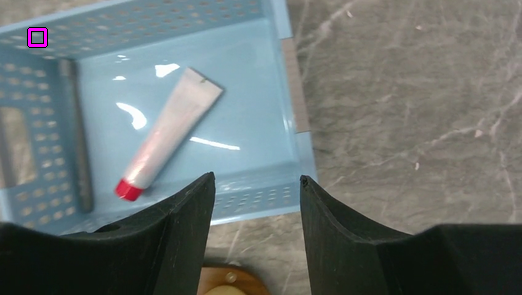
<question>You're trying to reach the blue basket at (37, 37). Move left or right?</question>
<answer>left</answer>
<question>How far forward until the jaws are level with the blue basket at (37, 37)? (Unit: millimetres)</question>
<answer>165 mm</answer>
